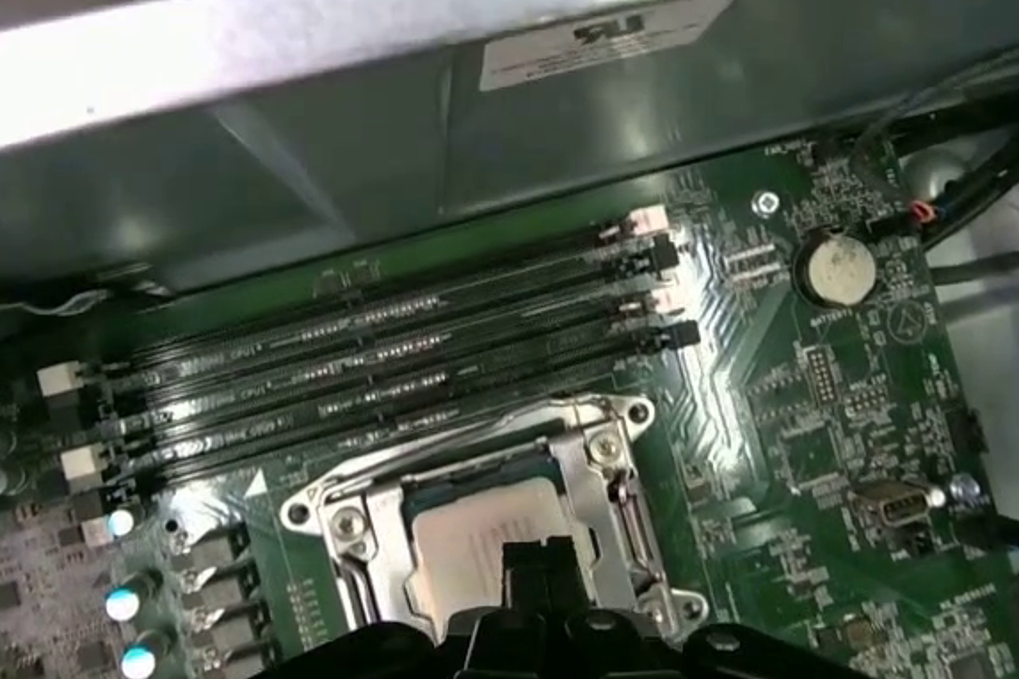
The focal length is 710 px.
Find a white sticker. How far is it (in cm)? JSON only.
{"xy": [541, 54], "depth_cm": 8.4}
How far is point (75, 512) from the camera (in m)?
0.18
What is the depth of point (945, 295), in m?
0.22
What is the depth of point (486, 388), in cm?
18.9
